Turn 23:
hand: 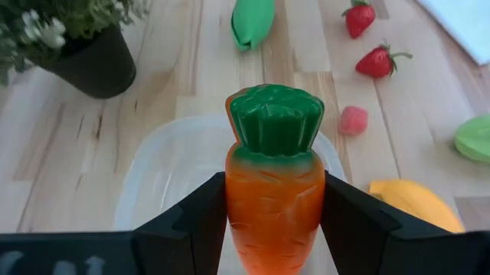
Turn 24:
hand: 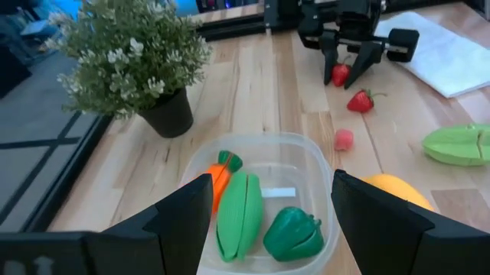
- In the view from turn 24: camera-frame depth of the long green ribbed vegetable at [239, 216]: 24.7 cm.
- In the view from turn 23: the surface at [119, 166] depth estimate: 24.4 cm.
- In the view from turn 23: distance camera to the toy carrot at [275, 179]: 8.1 cm.
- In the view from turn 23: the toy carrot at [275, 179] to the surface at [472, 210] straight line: 23.9 cm.
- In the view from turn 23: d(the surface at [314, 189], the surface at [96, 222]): 21.9 cm.
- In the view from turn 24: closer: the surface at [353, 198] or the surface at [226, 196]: The surface at [353, 198].
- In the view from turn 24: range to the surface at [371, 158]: 31.7 cm.
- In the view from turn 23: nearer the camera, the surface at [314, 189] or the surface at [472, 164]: The surface at [314, 189].
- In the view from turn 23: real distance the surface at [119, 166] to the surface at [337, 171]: 20.2 cm.
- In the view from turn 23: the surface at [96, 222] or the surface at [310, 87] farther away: The surface at [310, 87].
